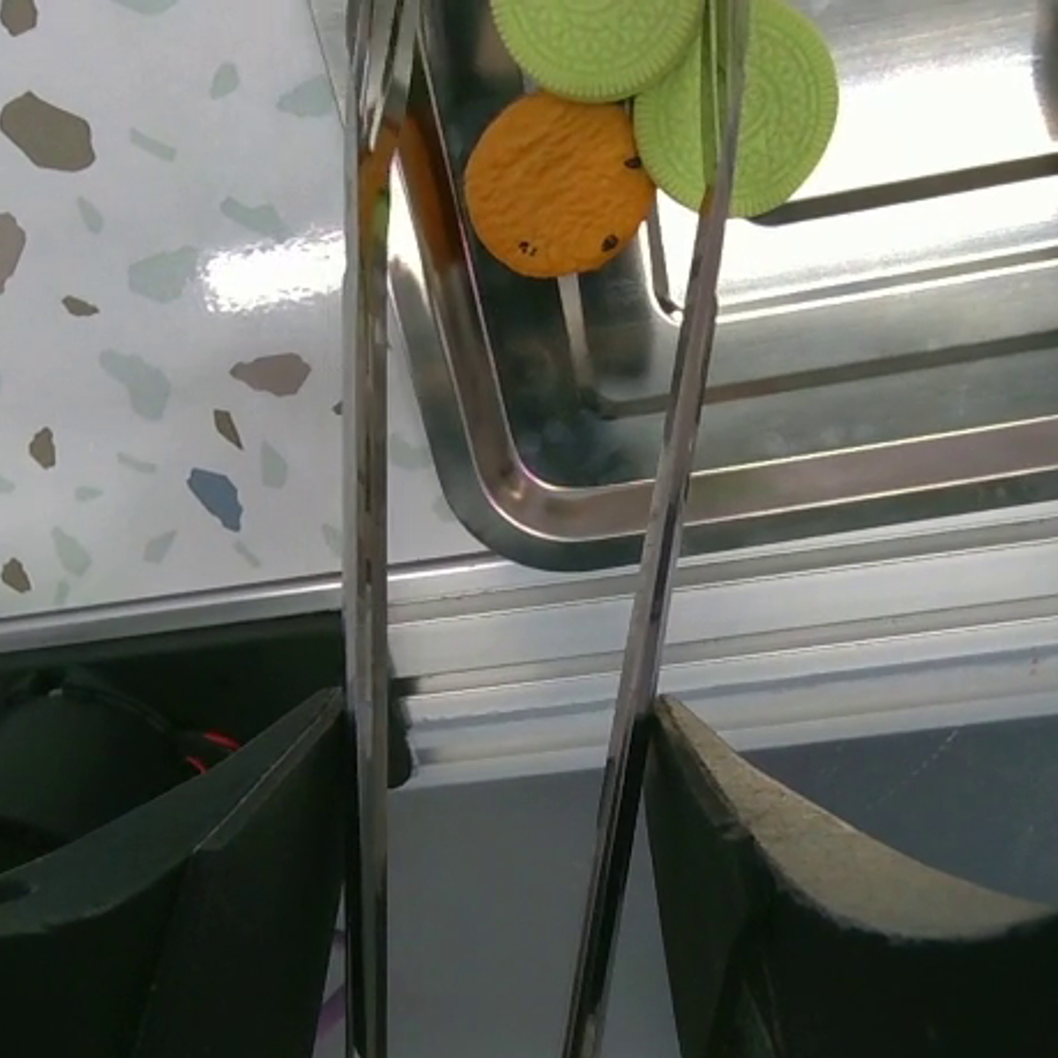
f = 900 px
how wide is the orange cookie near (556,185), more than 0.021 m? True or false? true
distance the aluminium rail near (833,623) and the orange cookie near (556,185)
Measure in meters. Estimated: 0.158 m.
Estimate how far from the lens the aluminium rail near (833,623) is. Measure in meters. Estimated at 0.283 m.
